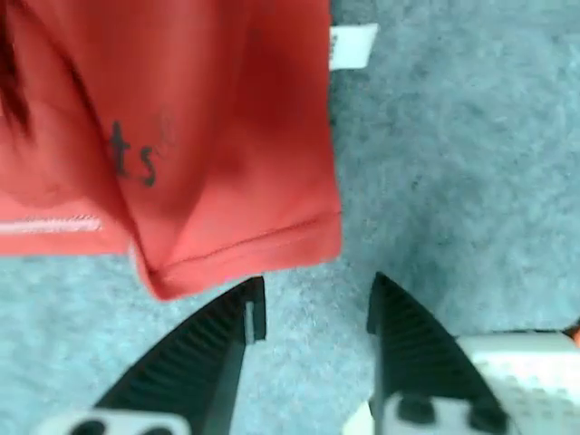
The small white tag at (352, 45) sits 125 mm from the camera.
The distance between the lens and pixel (500, 66) is 132 mm.
The scene depth at pixel (524, 53) is 131 mm.
